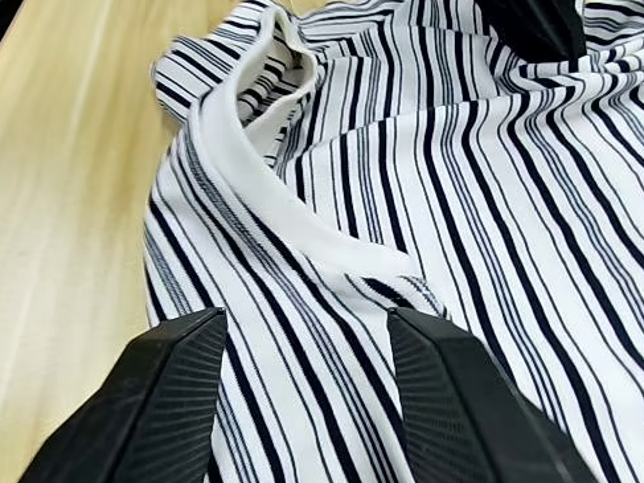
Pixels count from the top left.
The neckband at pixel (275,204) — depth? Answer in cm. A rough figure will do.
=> That's 15 cm.
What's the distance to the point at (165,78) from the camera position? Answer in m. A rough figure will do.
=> Approximately 0.24 m.
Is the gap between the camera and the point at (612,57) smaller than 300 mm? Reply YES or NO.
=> YES.
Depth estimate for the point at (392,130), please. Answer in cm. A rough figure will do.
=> The camera is 19 cm from the point at (392,130).
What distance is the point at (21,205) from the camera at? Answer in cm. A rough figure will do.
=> I'd say 21 cm.
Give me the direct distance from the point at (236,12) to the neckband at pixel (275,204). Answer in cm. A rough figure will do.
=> Approximately 19 cm.
